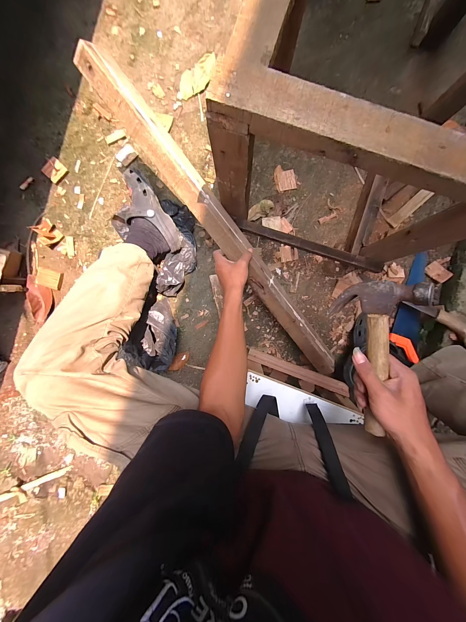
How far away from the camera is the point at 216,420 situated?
1.112 ft

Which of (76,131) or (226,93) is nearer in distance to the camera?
(226,93)

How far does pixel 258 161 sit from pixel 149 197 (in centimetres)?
36.0

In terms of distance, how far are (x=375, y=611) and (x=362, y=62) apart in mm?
1145

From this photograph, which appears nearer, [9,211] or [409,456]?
[409,456]

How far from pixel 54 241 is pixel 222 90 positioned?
2.275 feet

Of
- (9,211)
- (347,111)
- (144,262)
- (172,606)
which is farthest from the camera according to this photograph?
(9,211)

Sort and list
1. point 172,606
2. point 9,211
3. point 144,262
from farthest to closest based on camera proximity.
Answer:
point 9,211 > point 144,262 > point 172,606

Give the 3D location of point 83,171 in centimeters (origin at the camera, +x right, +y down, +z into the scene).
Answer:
(-46.8, -43.5, 71.2)

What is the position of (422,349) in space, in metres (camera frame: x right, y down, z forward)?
(0.598, 0.123, 0.722)

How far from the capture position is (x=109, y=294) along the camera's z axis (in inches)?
18.14

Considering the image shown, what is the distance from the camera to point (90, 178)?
71.3cm

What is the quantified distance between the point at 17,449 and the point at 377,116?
3.980 ft

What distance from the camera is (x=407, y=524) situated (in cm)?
31.1

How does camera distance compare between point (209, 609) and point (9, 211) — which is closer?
point (209, 609)

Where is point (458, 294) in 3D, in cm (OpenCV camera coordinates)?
(65.8, -4.9, 66.7)

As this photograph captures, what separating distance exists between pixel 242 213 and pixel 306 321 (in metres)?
0.334

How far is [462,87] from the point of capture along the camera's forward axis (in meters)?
0.472

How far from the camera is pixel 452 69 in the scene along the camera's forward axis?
67.5 centimetres

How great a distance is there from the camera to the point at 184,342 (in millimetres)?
730

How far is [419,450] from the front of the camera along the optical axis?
0.907 ft

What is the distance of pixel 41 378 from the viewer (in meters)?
0.333

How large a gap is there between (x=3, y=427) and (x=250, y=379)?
0.858m
